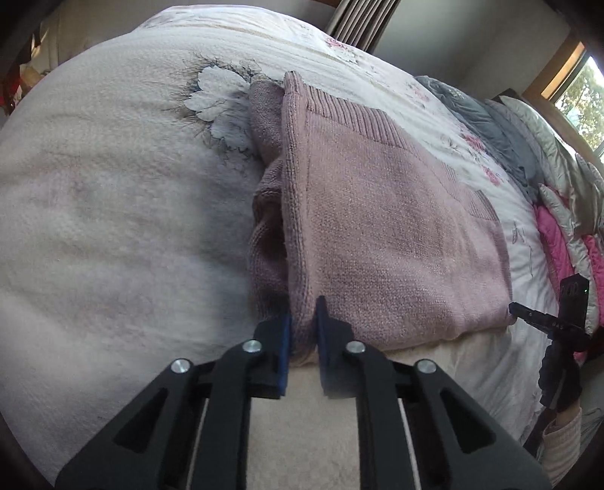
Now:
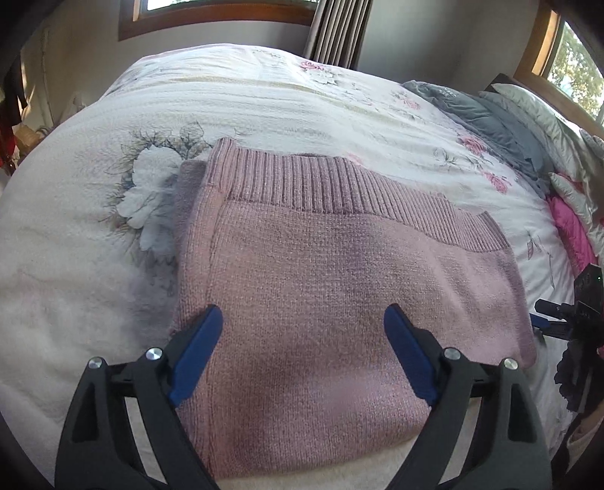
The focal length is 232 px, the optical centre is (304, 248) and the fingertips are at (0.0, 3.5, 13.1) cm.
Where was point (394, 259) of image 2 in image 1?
[425, 184]
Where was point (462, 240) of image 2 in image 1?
[462, 201]
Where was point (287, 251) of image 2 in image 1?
[352, 156]
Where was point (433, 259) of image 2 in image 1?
[446, 200]
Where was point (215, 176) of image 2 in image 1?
[299, 90]
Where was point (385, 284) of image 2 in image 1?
[422, 197]
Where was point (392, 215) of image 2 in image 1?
[420, 158]
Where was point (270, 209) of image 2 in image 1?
[339, 126]
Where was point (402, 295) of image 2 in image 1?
[432, 210]
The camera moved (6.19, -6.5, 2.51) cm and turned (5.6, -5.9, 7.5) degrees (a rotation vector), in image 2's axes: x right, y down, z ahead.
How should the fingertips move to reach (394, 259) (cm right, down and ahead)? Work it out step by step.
Match in image 1: (425, 184)
Lens distortion: too large to triangulate
Estimated depth ≈ 17.4 cm
Right of the camera ≈ 7.2 cm
Down from the camera ≈ 0.9 cm
From the fingertips = (right, down, depth) − fingertips = (7.2, 0.9, 17.4) − (0.0, 3.5, 13.1) = (7.2, -2.6, 4.3) cm
If I closed now, would that point be between the fingertips? no
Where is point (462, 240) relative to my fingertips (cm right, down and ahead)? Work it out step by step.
Match in image 1: (462, 201)
Lens distortion: too large to triangulate
Estimated depth ≈ 24.9 cm
Right of the camera ≈ 20.5 cm
Down from the camera ≈ -1.0 cm
From the fingertips = (right, down, depth) − fingertips = (20.5, -1.0, 24.9) − (0.0, 3.5, 13.1) = (20.5, -4.5, 11.8) cm
If I closed now, would that point be between the fingertips? no
